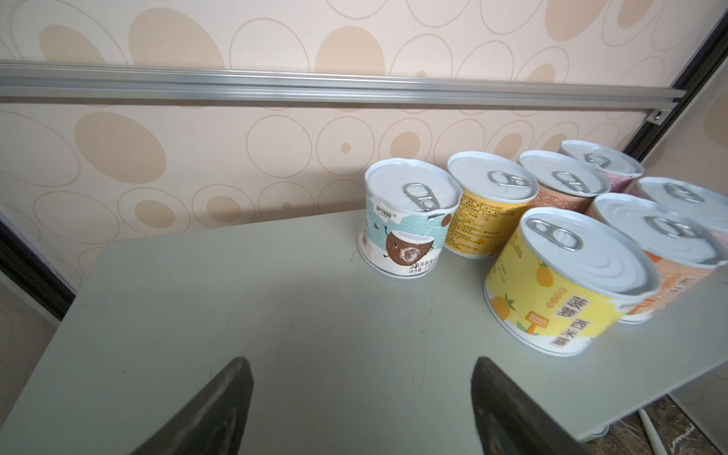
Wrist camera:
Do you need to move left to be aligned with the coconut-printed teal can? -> no
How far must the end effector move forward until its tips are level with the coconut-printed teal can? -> 94 mm
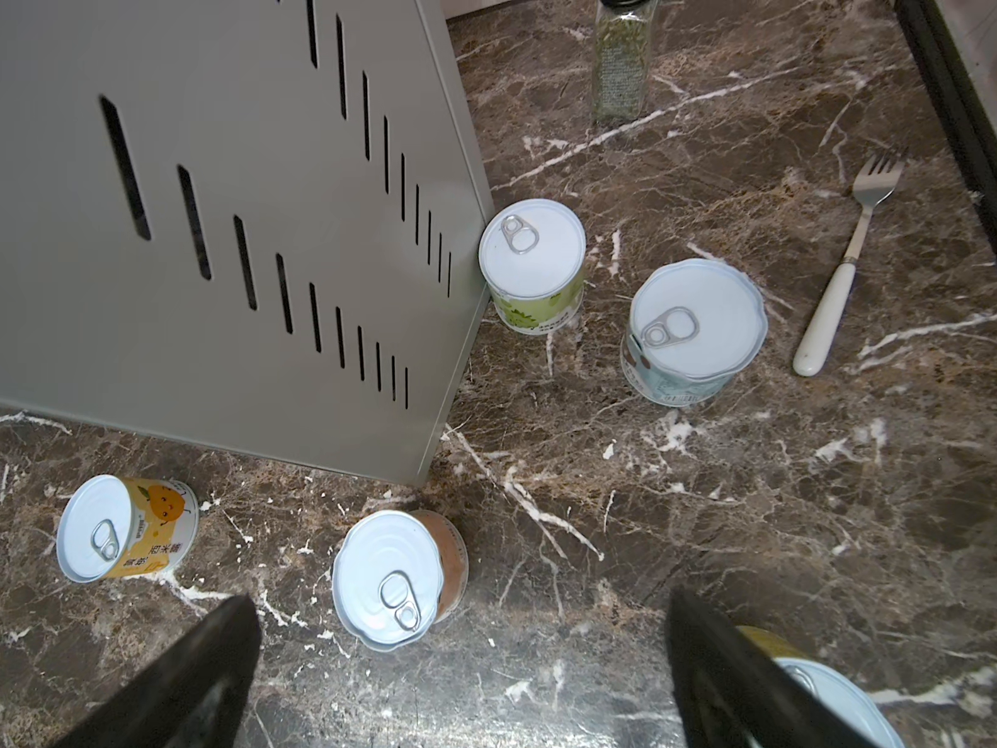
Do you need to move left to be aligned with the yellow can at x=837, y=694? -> no
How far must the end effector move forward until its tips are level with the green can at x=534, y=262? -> 235 mm
